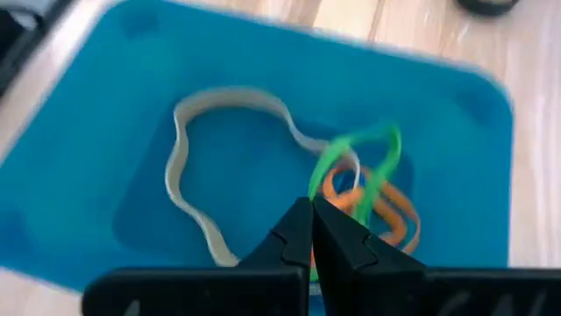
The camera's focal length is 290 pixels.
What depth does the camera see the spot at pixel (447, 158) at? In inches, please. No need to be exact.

Approx. 6 in.

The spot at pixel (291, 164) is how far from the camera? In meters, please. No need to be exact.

Approx. 0.17 m.

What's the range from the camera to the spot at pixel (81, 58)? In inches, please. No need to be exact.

Approx. 5 in.

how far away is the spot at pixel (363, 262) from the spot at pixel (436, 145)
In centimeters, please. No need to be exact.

Approx. 12 cm.

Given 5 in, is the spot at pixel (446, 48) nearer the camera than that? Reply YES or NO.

NO.

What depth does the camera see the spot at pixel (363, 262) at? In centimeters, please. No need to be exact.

Approx. 6 cm.

